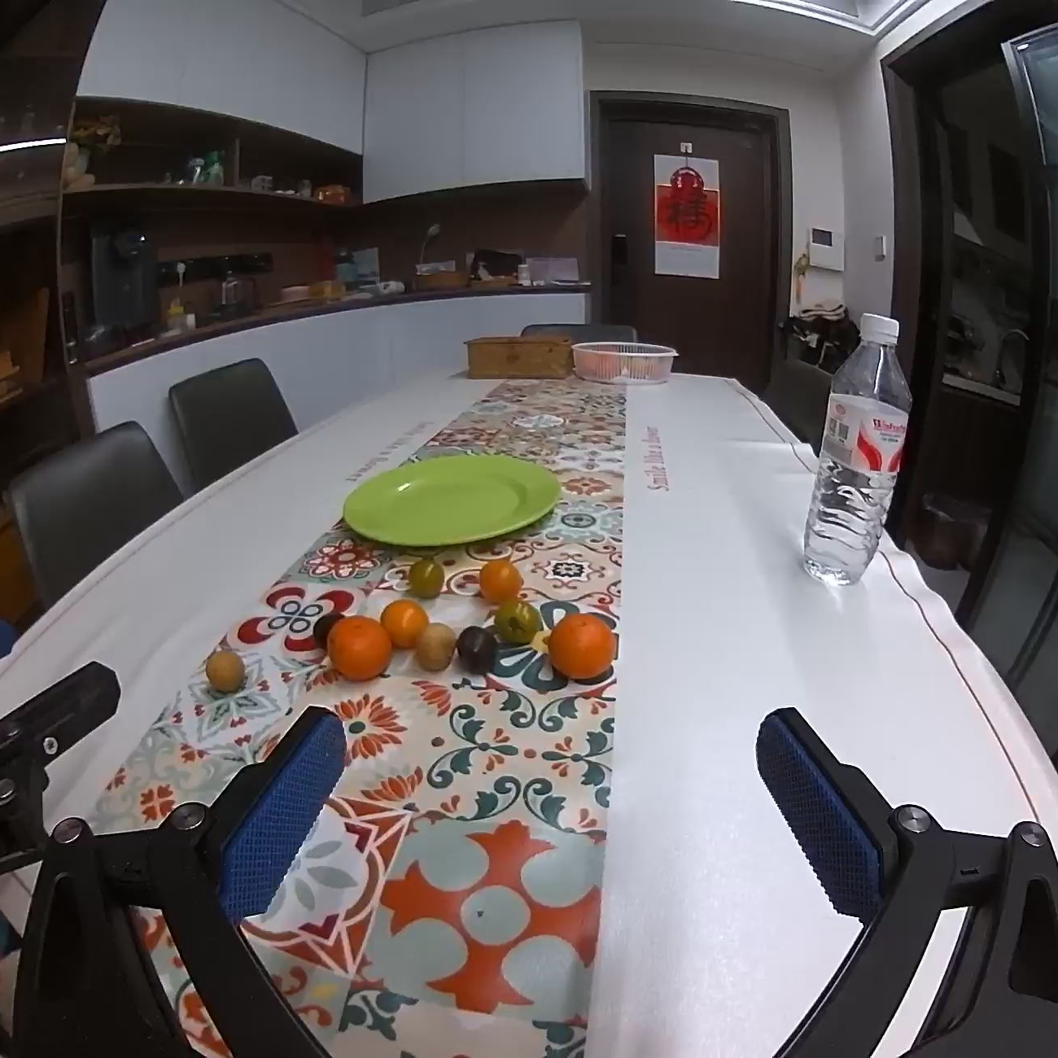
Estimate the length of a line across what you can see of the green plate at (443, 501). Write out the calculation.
Actual span ≈ 21.8 cm
Opposite edges: (343, 516), (558, 483)
Apparent span = √((558 − 343)² + (516 − 483)²) = 218 px
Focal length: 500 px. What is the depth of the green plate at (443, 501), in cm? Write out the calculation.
Depth = focal length × actual span / apparent span = 500 × 21.8 / 218 = 50.0 cm
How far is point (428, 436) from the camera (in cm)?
75.2
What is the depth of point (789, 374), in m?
0.90
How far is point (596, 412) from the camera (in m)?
0.86
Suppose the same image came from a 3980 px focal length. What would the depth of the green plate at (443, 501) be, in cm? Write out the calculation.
Depth = focal length × actual span / apparent span = 3980 × 21.8 / 218 = 398.0 cm
